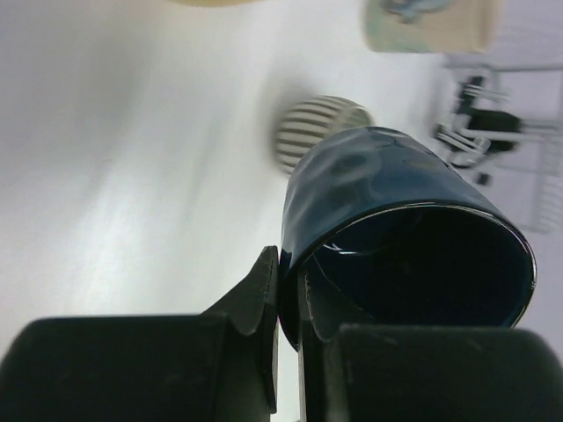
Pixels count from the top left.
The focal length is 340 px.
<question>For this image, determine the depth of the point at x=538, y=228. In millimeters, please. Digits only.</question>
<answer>801</answer>
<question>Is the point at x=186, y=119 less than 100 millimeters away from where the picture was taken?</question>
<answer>No</answer>
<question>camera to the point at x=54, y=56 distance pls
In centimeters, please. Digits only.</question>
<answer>21.0</answer>
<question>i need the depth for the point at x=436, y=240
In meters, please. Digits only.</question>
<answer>0.168</answer>
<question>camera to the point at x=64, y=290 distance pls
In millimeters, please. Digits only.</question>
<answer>244</answer>
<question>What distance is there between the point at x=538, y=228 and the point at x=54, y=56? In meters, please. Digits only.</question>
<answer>0.955</answer>
